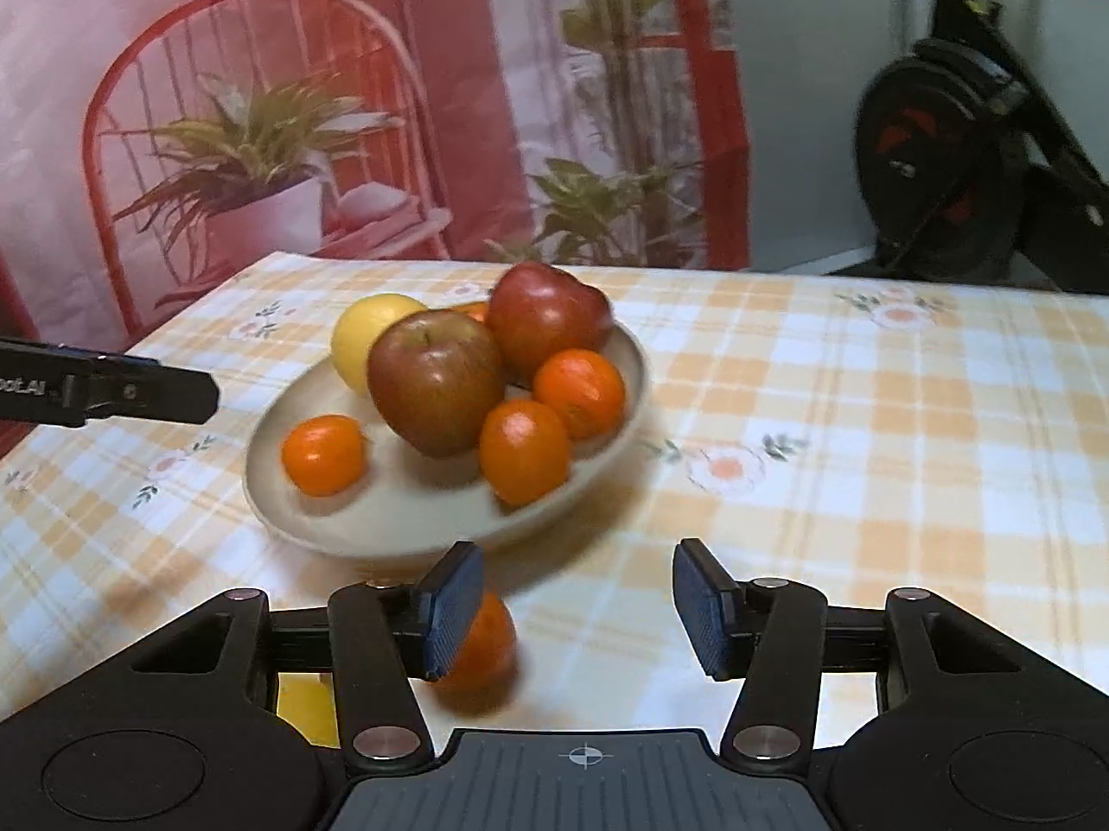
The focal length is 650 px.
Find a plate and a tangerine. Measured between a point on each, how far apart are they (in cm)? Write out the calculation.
Plate: pixel (413, 502), depth ≈ 27.2 cm
Tangerine: pixel (523, 444), depth ≈ 24.7 cm
Offset in the image plane ≈ 5.7 cm
Depth offset = 27.2 - 24.7 = 2.5 cm
Distance = √(offset in the image plane² + depth offset²) = √(5.7² + 2.5²) = 6.2 cm
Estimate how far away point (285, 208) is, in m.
0.664
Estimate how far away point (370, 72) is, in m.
0.644
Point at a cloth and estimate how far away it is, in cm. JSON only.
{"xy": [1085, 471], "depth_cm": 21.2}
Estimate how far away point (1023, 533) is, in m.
0.198
